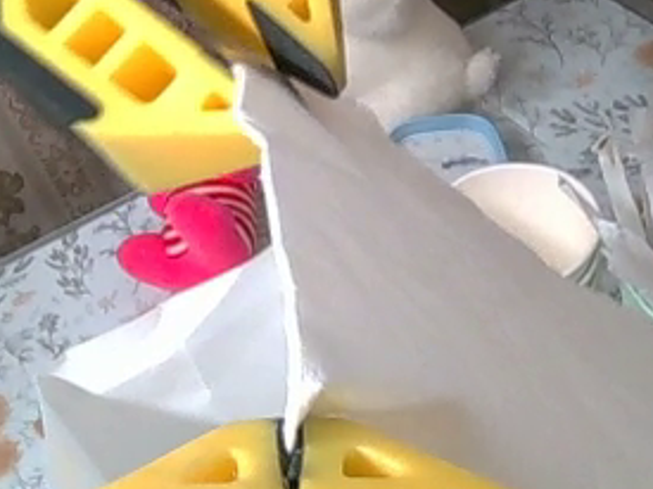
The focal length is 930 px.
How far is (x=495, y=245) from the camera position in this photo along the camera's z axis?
14.0cm

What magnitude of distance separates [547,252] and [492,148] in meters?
0.232

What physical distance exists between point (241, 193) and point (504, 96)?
25.3 centimetres

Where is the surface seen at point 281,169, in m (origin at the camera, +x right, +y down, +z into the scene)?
(-0.006, -0.011, 0.129)

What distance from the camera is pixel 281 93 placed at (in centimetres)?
16.1

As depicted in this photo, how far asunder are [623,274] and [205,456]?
1.177 ft

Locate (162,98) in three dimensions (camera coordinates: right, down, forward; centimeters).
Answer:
(-3.0, -2.7, 16.7)

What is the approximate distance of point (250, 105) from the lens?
151 mm

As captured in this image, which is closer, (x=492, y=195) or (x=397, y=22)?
(x=492, y=195)

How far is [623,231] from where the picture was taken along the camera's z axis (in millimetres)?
409

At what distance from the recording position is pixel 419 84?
722 millimetres

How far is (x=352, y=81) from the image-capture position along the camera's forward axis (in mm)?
728

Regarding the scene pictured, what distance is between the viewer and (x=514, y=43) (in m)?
0.831

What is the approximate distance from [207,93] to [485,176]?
37.3 cm

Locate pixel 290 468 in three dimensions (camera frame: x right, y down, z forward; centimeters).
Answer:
(-0.3, 1.9, 8.3)

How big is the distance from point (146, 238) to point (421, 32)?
10.42 inches

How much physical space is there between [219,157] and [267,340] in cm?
22.3

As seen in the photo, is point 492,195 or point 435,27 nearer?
point 492,195

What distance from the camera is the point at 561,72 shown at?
2.602ft

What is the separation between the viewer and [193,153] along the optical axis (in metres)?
0.171
